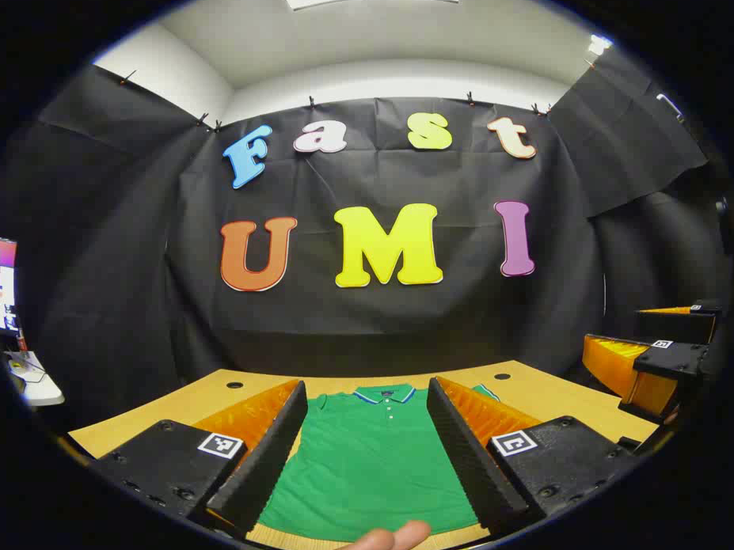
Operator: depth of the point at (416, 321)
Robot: 29.9 in
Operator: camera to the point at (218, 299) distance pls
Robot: 31.0 in
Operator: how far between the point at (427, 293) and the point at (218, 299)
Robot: 28.4 in
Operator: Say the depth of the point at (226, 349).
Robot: 30.4 in
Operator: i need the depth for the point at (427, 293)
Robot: 30.4 in
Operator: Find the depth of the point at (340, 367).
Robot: 30.2 in
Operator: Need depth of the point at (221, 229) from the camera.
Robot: 33.4 in
